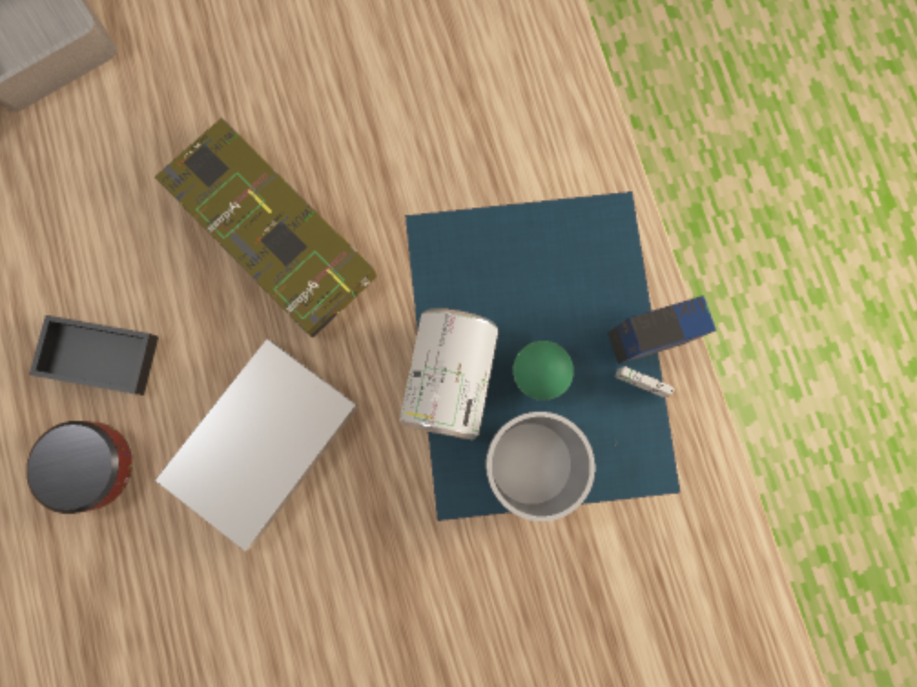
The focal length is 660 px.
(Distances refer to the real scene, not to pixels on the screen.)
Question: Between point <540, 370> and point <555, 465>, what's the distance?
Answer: Around 10 centimeters.

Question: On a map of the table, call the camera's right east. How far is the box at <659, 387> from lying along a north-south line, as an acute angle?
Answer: Around 71 deg.

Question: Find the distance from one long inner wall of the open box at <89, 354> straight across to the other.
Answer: Around 5 centimeters.

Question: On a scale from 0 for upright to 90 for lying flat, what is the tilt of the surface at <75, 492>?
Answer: Around 90 deg.

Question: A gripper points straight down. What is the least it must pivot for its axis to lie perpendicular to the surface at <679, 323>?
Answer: Around 0 deg.

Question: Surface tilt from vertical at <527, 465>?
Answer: Around 90 deg.

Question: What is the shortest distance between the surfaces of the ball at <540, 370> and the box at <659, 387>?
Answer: Around 5 centimeters.

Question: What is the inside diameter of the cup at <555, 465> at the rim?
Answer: Around 8 centimeters.

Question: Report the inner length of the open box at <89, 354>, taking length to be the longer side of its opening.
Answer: Around 9 centimeters.

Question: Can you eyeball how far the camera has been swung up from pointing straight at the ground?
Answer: Around 9 deg.

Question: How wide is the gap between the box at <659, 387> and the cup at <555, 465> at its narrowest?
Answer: Around 7 centimeters.

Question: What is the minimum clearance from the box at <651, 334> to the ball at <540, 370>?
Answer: Around 5 centimeters.

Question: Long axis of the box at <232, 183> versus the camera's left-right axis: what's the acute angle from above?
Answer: Around 45 deg.

